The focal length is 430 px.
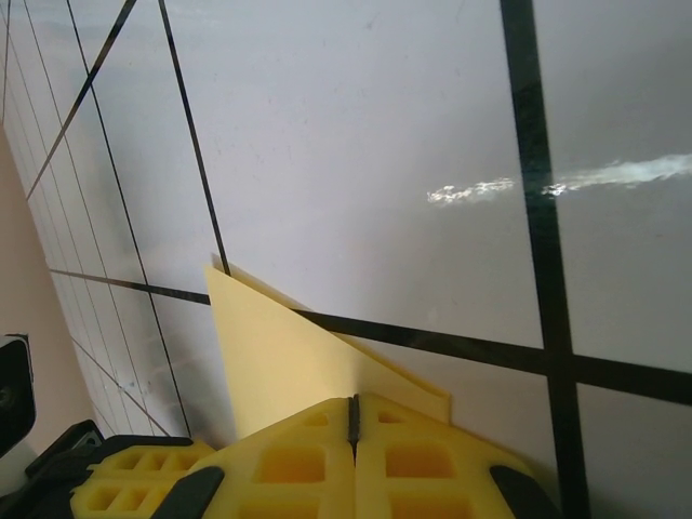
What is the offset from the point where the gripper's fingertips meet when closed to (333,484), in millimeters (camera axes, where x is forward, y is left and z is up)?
(-34, 4, 4)

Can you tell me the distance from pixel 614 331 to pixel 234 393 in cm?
13.4

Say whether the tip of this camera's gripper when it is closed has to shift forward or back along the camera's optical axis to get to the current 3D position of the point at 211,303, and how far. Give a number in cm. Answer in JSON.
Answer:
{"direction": "forward", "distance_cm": 5.6}

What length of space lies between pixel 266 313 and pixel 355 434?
5.3 cm

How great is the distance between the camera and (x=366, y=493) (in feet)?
0.188

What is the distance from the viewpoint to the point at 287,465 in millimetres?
72

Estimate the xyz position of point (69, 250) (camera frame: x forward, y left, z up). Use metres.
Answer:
(0.394, 0.257, 0.013)

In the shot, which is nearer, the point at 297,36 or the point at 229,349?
the point at 297,36

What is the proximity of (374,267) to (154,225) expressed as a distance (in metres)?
0.130

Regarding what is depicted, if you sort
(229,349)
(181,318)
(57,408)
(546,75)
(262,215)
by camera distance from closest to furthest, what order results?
1. (546,75)
2. (262,215)
3. (229,349)
4. (181,318)
5. (57,408)

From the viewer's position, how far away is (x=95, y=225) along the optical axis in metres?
0.269

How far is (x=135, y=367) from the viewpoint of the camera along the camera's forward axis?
11.49 inches

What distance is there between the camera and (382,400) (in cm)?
8.6

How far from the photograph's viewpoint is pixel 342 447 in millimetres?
69

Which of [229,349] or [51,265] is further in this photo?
[51,265]

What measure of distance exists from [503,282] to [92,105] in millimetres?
215

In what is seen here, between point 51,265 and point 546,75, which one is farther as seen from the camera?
point 51,265

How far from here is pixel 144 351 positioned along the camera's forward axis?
0.845 feet

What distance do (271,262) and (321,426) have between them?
0.046 meters

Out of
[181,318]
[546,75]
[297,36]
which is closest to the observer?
[546,75]

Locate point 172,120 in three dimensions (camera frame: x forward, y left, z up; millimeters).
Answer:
(134, 55, 45)

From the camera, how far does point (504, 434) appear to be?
67mm

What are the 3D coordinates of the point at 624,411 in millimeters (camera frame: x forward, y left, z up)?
(52, -35, -18)

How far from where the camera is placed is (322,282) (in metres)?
0.094

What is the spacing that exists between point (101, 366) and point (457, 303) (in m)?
0.468

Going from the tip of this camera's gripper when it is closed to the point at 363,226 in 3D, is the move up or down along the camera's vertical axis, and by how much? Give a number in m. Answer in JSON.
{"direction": "up", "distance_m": 0.041}

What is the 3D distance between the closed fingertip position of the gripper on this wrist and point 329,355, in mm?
16
